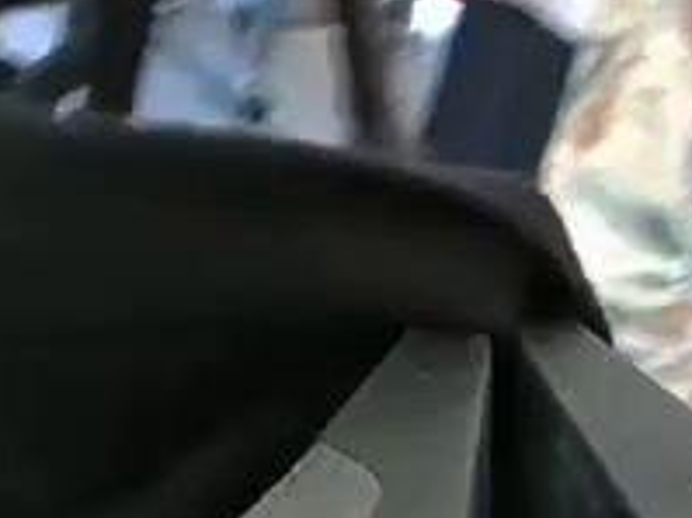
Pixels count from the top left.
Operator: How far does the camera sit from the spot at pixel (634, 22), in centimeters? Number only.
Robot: 247
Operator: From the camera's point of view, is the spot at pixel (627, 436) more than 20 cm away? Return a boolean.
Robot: False
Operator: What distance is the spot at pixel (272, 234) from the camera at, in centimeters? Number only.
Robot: 11
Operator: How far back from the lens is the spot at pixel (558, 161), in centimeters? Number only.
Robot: 265
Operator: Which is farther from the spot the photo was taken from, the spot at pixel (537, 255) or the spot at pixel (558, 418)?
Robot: spot at pixel (537, 255)
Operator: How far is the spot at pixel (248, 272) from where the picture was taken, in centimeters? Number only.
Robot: 11
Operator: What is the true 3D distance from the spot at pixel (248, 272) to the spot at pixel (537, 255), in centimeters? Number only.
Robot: 3
